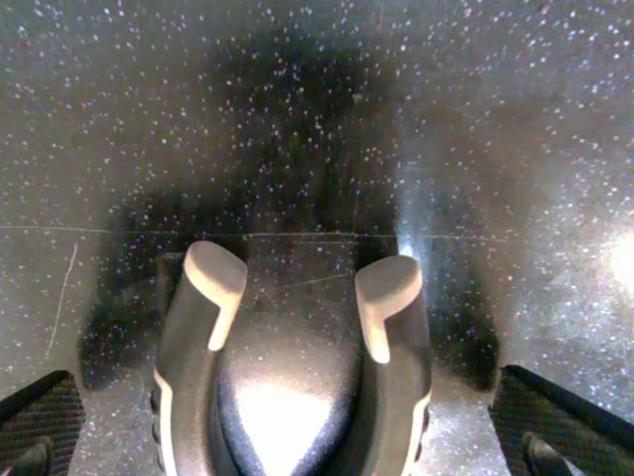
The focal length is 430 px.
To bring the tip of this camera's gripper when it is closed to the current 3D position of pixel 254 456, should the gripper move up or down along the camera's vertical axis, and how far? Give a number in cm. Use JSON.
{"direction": "down", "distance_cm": 1.8}

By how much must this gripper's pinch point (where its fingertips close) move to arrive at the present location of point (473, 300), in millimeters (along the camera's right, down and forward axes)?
(43, -22, 0)

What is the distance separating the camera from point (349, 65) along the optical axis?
78 mm

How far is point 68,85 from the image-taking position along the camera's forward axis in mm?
74

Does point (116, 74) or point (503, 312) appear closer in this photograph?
point (116, 74)

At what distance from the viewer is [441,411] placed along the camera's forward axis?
10.6cm

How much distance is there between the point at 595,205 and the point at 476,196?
0.081ft

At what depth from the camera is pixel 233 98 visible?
7.7 cm

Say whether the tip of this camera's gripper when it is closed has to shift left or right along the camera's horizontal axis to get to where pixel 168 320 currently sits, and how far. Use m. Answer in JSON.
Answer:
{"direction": "left", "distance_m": 0.020}

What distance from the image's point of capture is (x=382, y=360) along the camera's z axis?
0.268ft

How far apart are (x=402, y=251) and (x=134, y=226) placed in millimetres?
55

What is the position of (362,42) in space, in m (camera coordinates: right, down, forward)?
(0.008, -0.034, 0.077)

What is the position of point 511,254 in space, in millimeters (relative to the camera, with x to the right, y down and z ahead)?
(40, 3, 93)

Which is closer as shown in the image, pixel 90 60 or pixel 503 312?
pixel 90 60

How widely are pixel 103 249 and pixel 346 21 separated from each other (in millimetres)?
64

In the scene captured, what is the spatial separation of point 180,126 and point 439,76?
0.048 m

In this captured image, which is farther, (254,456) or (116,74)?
(254,456)

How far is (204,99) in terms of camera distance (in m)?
0.077

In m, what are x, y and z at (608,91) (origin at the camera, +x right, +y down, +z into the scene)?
(0.053, -0.027, 0.084)

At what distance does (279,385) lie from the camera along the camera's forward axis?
99 mm

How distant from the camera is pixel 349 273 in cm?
9.1

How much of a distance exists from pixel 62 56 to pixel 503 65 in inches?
3.12

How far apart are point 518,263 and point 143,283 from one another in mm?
79

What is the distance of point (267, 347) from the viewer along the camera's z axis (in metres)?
0.095

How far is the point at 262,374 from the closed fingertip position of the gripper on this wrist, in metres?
0.006
